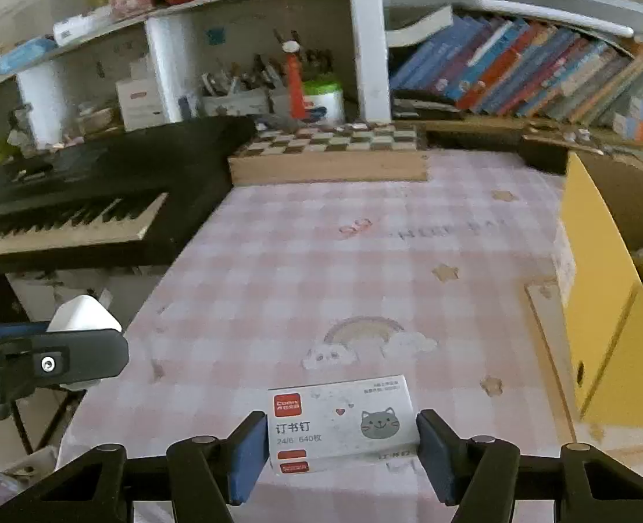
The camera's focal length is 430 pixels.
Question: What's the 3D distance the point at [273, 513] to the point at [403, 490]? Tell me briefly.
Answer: The actual distance between the point at [273, 513] and the point at [403, 490] is close to 8.1cm.

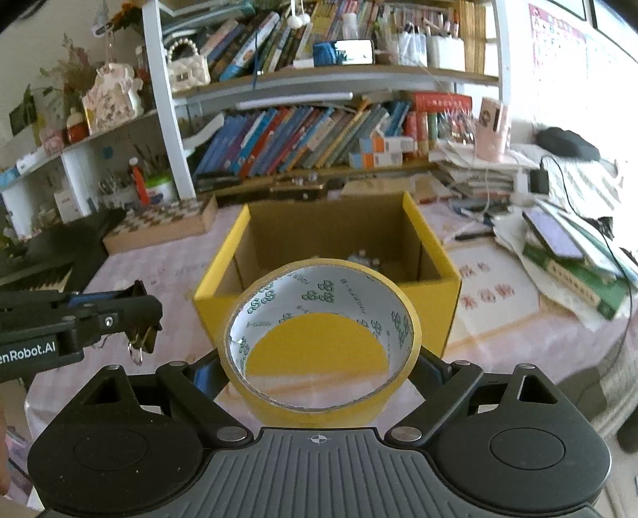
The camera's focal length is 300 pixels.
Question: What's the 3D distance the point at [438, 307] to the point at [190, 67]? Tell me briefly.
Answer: The actual distance between the point at [438, 307] and the point at [190, 67] is close to 74.9cm.

